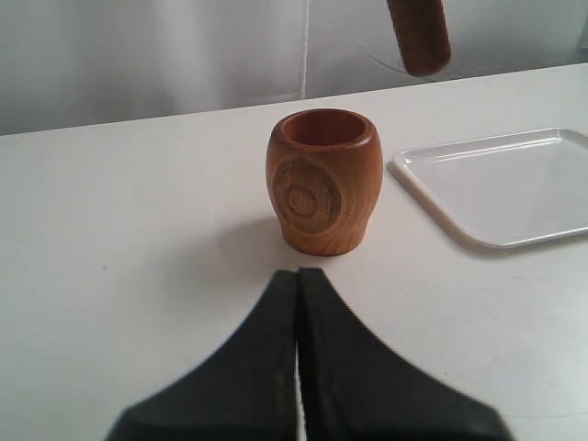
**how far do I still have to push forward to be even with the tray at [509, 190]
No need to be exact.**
0.31 meters

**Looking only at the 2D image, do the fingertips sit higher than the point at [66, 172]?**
no

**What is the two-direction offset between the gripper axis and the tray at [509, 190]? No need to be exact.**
0.21 meters to the right; 0.07 meters down

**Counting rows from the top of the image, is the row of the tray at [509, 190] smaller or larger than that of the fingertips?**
smaller

